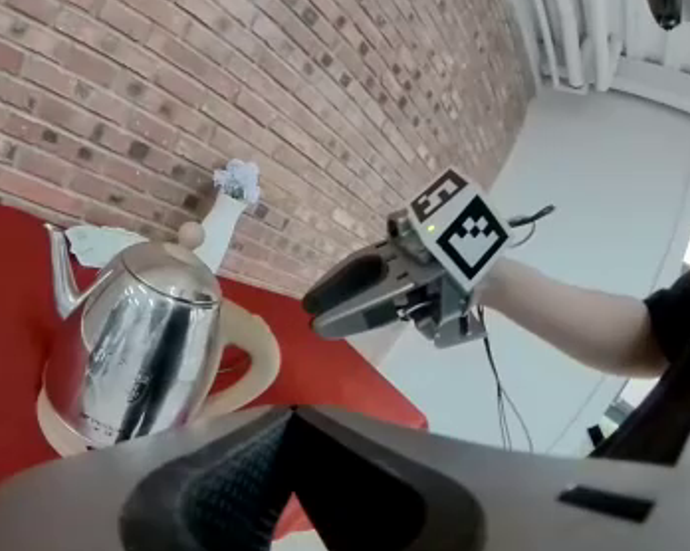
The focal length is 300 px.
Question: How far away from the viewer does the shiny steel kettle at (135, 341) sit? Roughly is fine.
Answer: 7 inches

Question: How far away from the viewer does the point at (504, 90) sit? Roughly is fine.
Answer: 56 inches

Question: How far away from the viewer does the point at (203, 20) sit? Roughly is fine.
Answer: 19 inches

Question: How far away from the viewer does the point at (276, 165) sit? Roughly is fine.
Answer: 31 inches

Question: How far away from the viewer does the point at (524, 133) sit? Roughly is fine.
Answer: 68 inches

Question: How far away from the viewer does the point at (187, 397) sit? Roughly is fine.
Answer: 9 inches

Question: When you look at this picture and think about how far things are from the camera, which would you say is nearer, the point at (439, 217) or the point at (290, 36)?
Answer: The point at (439, 217)

